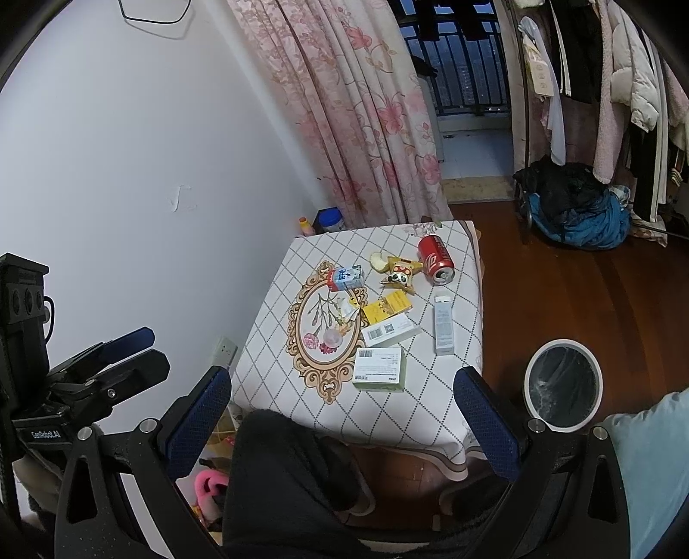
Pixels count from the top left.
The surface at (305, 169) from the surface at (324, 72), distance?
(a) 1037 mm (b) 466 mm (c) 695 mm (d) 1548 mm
(c)
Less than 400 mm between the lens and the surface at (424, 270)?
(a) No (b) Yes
(a)
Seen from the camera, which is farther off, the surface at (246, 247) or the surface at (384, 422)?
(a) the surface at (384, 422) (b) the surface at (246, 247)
(b)
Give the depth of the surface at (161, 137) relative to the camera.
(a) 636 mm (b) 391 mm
(a)
